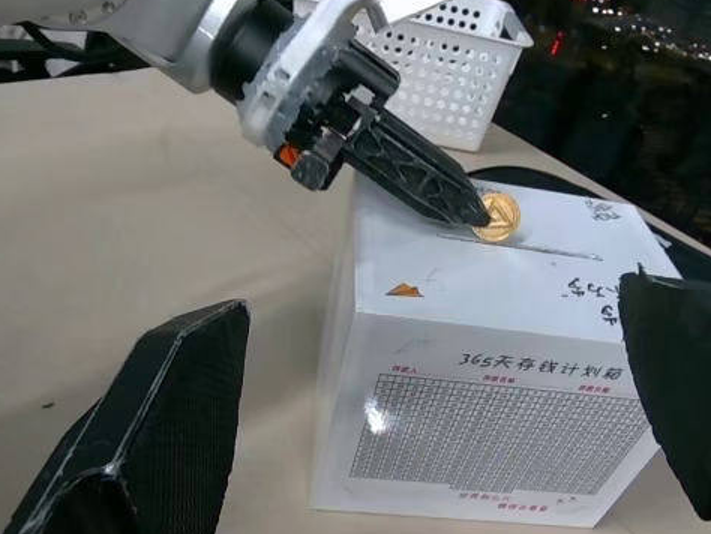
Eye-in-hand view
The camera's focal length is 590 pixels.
the gold coin near x=497, y=216 z distance from camera = 0.282 meters
distance camera to point x=426, y=182 = 0.270 meters
range point x=426, y=182 to point x=407, y=375 = 0.088 meters
Distance (the gold coin near x=497, y=216, point x=611, y=533) = 0.200 meters
distance camera to point x=120, y=29 = 0.241 meters
distance point x=252, y=120 to point x=294, y=527 = 0.201 meters
point-to-point distance point x=120, y=29–point x=429, y=342 = 0.179 meters
relative depth point x=611, y=533 wrt point x=429, y=342 = 0.089 meters
